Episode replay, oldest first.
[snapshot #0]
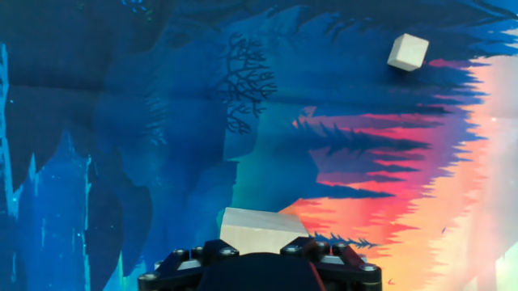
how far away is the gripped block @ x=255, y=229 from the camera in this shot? 9.3 inches.
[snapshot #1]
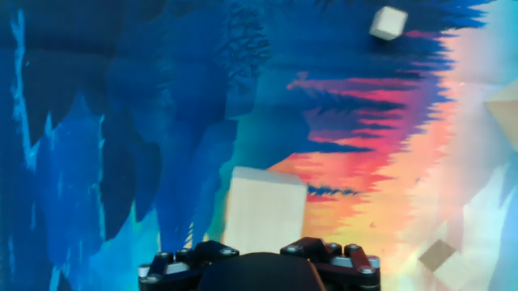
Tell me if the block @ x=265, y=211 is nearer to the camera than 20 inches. Yes.
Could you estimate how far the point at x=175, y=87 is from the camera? 13.3 inches.
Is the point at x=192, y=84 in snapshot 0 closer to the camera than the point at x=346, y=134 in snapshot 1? Yes.
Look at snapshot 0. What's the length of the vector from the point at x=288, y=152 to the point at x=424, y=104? 4.6 inches.
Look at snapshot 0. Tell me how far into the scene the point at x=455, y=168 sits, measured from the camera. 11.8 inches.
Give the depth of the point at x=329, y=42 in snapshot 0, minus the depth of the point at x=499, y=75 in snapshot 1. -2.2 inches.
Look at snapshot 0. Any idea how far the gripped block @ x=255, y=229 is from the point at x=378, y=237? 4.8 inches.
